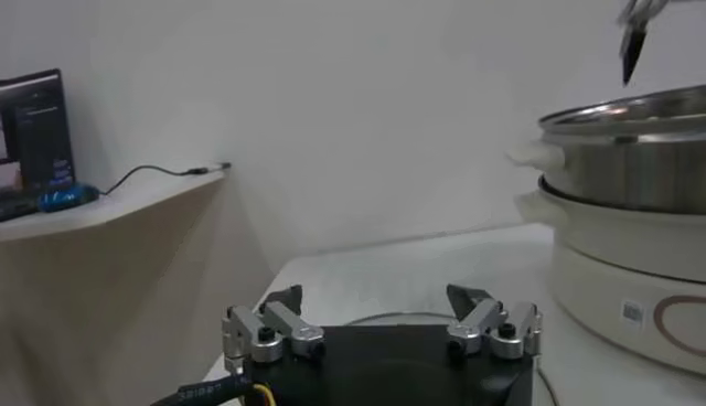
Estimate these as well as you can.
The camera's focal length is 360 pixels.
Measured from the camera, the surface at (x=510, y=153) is 386 millimetres away.
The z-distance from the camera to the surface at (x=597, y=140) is 303 millimetres.
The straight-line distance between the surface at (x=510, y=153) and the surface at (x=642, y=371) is 230 millimetres.
